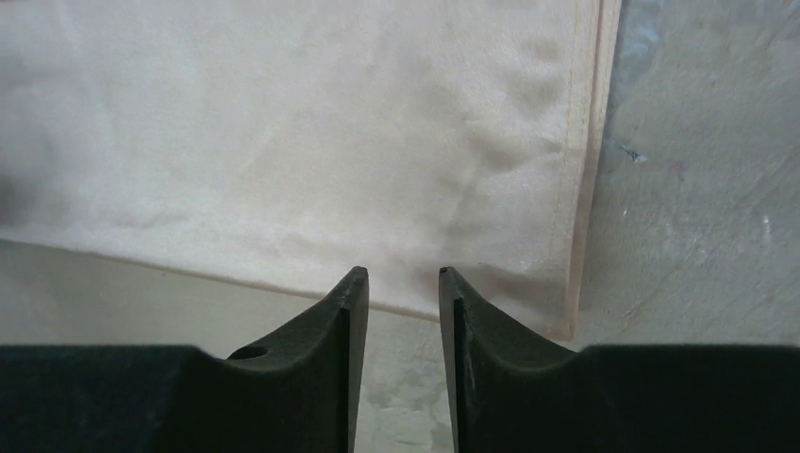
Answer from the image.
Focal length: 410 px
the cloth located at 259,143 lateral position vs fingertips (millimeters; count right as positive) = -66
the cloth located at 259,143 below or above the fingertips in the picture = above
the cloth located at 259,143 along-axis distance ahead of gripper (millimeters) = 67
